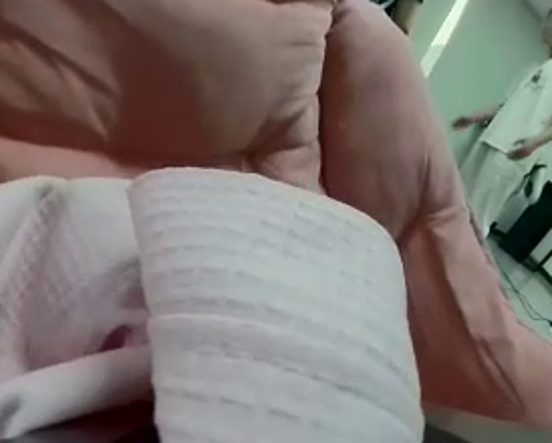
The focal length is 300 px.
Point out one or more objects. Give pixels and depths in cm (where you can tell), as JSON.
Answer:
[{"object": "chair cushion", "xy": [109, 41], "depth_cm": 14.6}, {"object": "cloth", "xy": [270, 403]}]

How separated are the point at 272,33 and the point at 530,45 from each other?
4.20 meters

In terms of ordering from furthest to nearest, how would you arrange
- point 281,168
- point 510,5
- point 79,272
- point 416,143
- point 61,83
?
point 510,5 > point 416,143 > point 281,168 > point 61,83 > point 79,272

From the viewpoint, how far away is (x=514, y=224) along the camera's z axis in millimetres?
3431

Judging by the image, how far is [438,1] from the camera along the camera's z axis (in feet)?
7.89

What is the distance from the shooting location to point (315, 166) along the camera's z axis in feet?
1.11

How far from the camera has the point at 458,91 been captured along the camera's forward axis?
2885 mm

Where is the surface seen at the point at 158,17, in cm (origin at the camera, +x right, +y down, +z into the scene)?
(-7.0, -12.2, 16.0)

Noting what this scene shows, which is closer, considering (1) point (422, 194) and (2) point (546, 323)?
(1) point (422, 194)

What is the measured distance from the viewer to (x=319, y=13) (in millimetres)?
286

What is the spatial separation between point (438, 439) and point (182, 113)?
0.727 ft

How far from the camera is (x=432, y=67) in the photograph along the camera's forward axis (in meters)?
2.72

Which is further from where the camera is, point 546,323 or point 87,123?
point 546,323

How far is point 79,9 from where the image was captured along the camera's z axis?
0.419 feet

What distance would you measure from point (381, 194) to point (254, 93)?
0.19m

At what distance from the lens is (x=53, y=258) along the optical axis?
0.364 feet

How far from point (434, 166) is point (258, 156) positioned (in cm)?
22.1

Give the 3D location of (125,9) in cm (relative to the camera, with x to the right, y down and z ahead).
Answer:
(-8.3, -11.9, 14.5)
